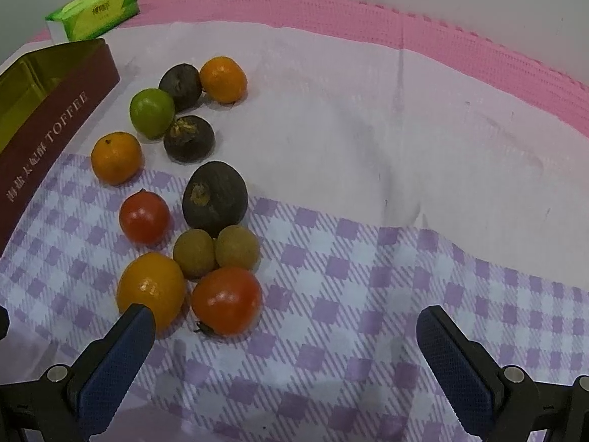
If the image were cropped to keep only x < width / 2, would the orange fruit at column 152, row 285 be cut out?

no

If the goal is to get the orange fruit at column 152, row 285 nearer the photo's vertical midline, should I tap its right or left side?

left

